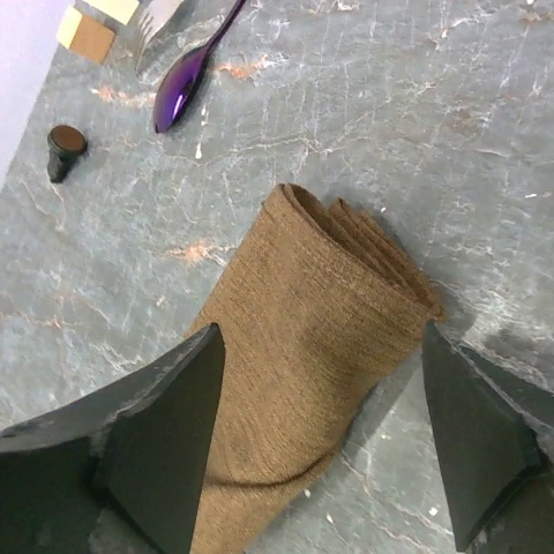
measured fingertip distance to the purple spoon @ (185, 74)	20.0 cm
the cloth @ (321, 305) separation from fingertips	2.6 cm
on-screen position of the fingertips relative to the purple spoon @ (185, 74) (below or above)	below
